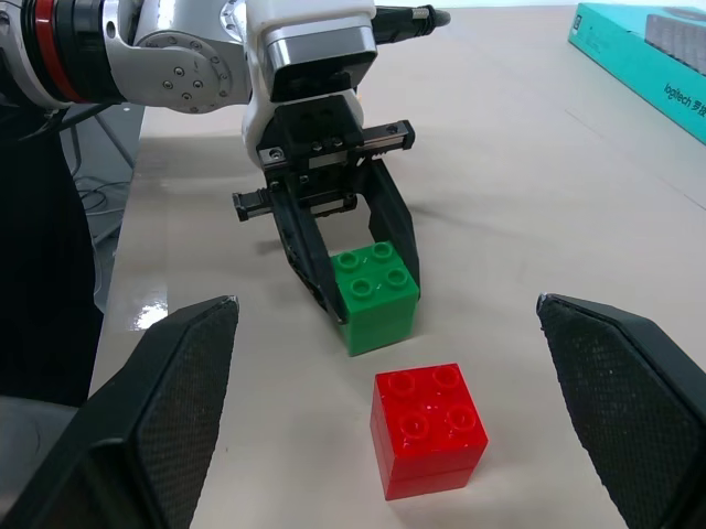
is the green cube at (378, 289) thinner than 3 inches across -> Yes.
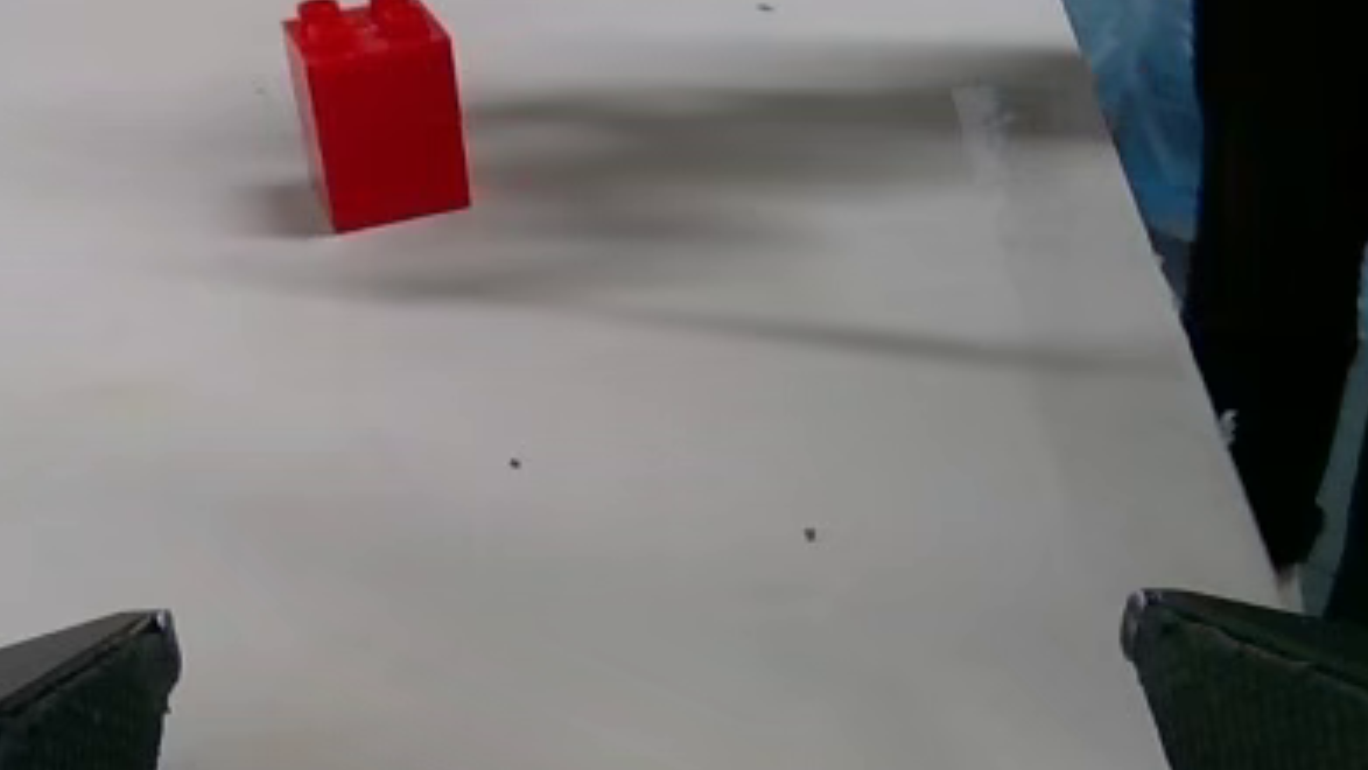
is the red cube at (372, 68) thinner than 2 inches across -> Yes.
